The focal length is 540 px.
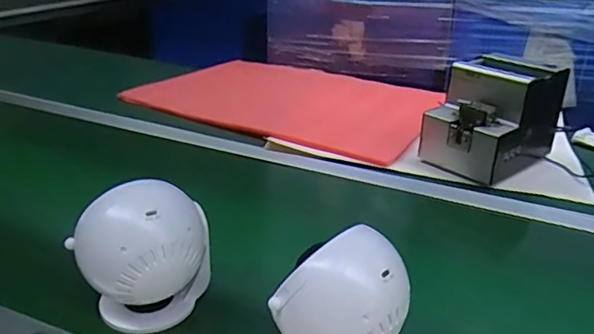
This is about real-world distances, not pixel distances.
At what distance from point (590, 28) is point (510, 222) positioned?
42.3cm

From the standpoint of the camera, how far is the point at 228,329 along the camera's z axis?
132.7 centimetres

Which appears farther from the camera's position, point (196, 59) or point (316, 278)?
point (196, 59)

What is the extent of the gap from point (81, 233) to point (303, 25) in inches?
33.72

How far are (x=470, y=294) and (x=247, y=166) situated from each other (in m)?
0.587

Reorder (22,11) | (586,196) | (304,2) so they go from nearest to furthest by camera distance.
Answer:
(586,196) < (304,2) < (22,11)

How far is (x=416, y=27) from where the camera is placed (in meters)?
1.125

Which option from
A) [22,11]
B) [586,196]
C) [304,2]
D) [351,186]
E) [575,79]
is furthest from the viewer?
[22,11]

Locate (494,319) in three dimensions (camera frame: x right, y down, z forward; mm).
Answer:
(437, 337, 1200)

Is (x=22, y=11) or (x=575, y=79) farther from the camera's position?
(x=22, y=11)

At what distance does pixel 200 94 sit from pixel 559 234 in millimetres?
804

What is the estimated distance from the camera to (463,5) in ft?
3.545

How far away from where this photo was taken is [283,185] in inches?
51.65

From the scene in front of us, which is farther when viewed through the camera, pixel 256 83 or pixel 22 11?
pixel 22 11

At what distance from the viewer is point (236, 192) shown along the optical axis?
1.294 m

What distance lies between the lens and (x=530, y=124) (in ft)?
2.518

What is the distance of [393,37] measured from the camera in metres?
1.149

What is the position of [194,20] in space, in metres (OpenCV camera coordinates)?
(-0.381, -0.542, 2.008)

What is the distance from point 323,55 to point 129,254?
870mm

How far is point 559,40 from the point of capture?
104.2cm

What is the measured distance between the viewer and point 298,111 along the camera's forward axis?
1120 millimetres

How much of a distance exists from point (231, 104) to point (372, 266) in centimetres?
75.2

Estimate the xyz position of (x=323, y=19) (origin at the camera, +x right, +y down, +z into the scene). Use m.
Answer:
(0.058, -0.321, 1.182)
